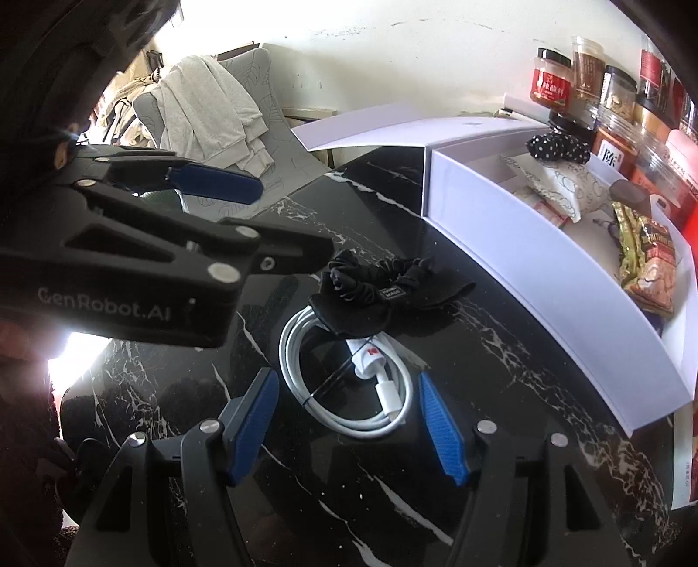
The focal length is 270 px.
[INFO] the point at 542,118 vs the black scrunchie @ 375,290 farther: point at 542,118
[INFO] the point at 255,366 or the black marble table @ 436,502 farther away: point at 255,366
[INFO] distance the point at 255,366 to the black scrunchie @ 375,290 (mm): 78
[INFO] the point at 403,223 depth from viewpoint (mm): 195
[INFO] depth of the point at 484,342 (mm): 135
